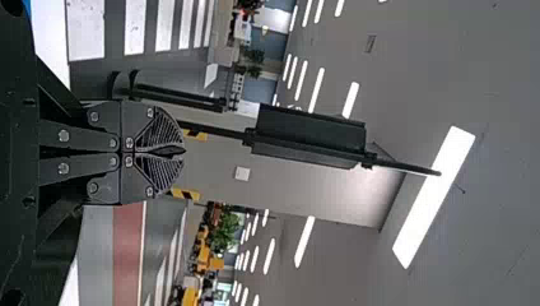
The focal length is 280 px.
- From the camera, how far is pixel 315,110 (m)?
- Roughly 6.34 m.
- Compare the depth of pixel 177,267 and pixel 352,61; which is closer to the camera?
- Pixel 352,61, by the look of it.
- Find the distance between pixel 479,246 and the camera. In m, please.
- Its depth is about 1.71 m.
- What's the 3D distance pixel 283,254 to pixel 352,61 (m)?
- The distance is about 4.63 m.
